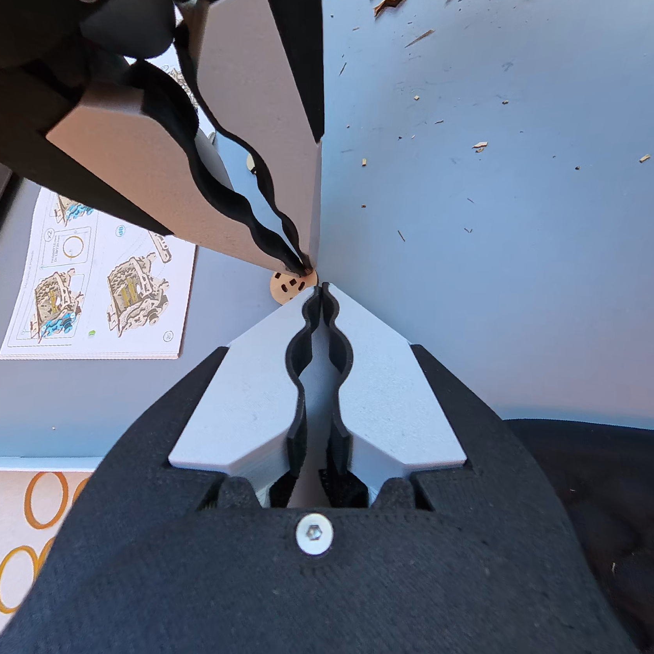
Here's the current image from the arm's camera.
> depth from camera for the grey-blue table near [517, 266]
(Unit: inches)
Approximately 5.4in
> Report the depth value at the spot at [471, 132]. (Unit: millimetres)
Approximately 159mm
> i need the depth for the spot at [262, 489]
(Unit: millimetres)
Approximately 74mm
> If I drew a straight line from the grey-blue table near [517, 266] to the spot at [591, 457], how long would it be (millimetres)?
Approximately 77mm
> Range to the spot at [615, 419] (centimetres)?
Approximately 11.5cm
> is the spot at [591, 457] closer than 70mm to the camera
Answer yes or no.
No
